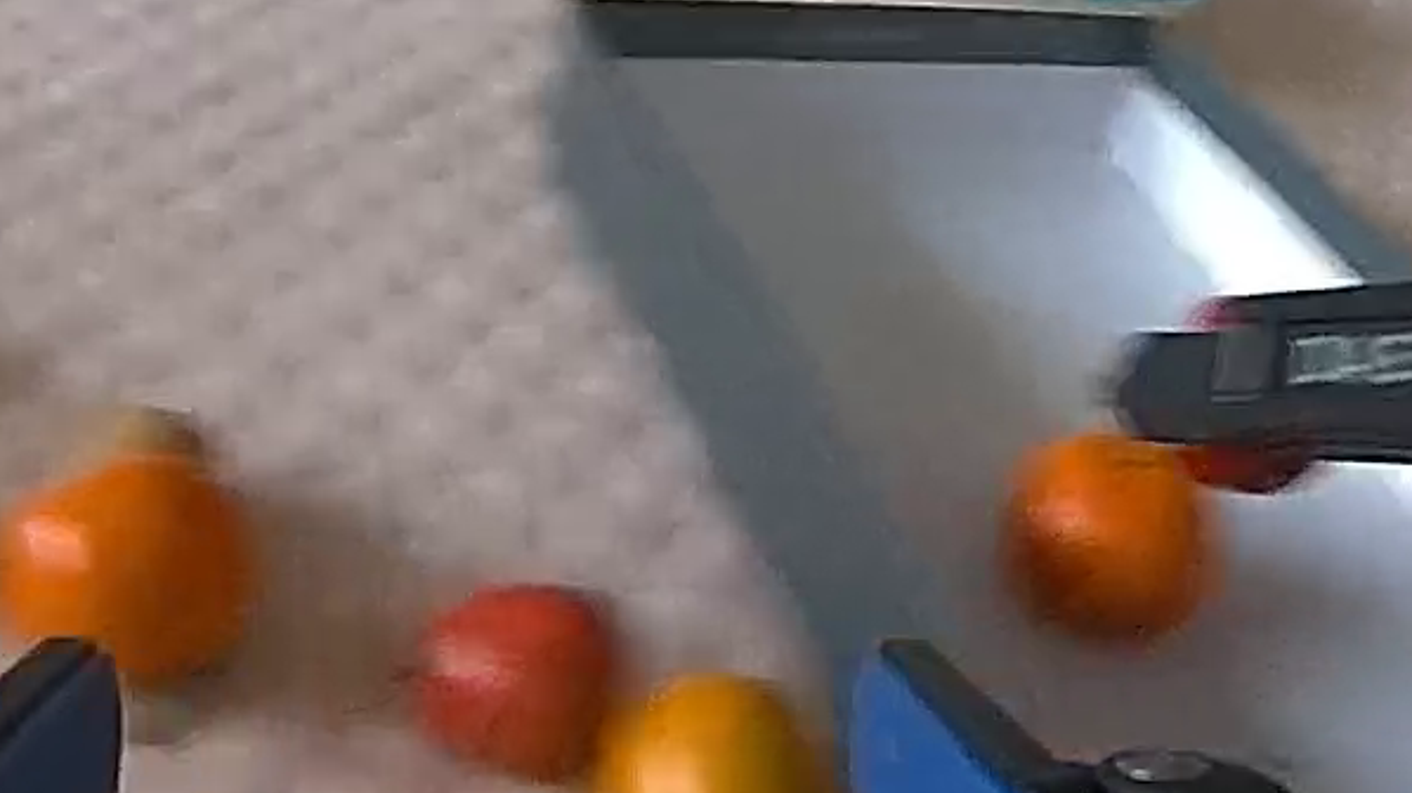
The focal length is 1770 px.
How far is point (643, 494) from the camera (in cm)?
32.5
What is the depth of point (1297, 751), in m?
0.287
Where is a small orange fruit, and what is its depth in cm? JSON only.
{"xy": [1103, 515], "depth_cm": 29.3}
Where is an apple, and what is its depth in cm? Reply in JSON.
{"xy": [513, 676], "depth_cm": 25.4}
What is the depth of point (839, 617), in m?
0.279
